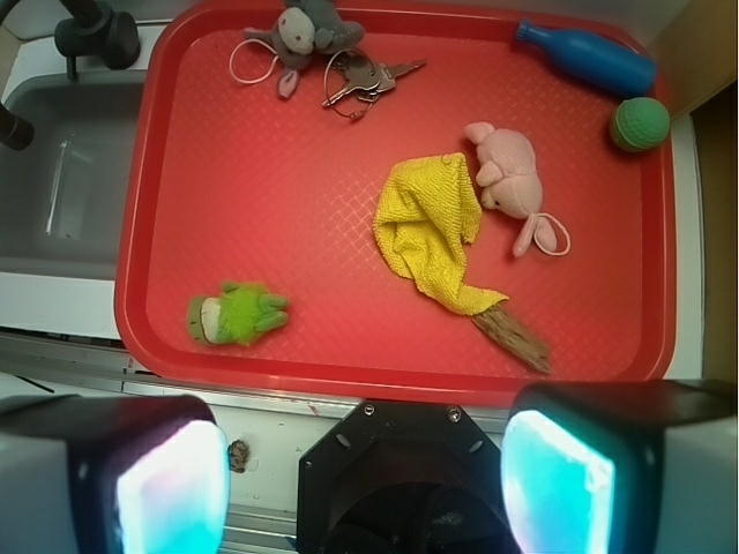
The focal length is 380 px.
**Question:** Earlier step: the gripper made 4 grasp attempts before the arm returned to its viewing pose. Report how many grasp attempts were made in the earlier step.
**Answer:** 4 grasp attempts

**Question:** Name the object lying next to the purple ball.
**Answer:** The ball is green; a blue bottle is next to it.

**Question:** How far away from the viewer does the grey sink at pixel <58, 196> sit in mm? No need to be exact. Just the number.
**Answer:** 335

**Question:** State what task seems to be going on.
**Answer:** Picking up or sorting small objects on a tray.

**Question:** Tell me the distance from the camera to point <73, 299>. Report lengths in mm. No need to be exact. Just the number.
**Answer:** 294

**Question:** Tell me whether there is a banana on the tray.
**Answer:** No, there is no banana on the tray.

